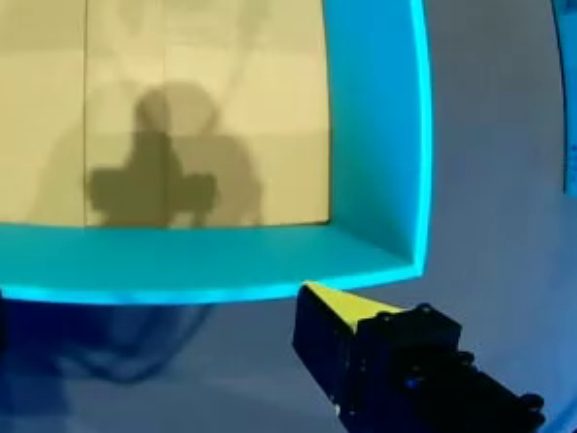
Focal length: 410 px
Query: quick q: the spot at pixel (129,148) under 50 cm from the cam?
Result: Yes
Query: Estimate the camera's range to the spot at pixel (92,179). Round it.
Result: 30 cm
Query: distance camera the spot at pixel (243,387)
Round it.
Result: 39 cm
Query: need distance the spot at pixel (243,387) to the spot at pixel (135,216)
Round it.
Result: 21 cm
